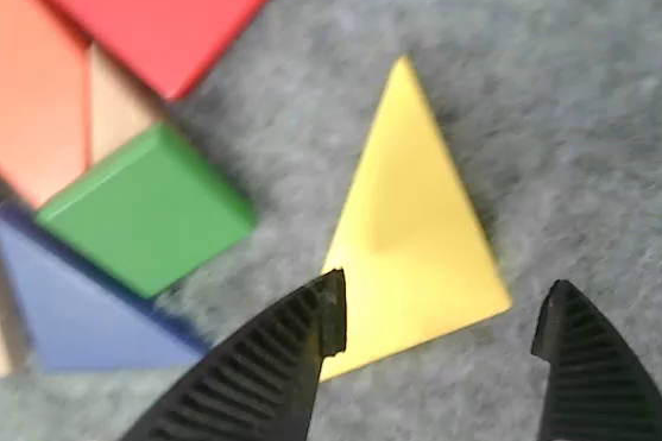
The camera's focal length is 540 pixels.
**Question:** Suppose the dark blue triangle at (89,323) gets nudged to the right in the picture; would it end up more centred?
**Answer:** Yes

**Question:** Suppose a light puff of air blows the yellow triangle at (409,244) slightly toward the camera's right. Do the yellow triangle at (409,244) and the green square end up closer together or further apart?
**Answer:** Further apart

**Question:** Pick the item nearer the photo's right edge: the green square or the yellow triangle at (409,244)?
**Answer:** The yellow triangle

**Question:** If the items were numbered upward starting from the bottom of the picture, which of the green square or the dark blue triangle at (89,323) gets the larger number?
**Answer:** The green square

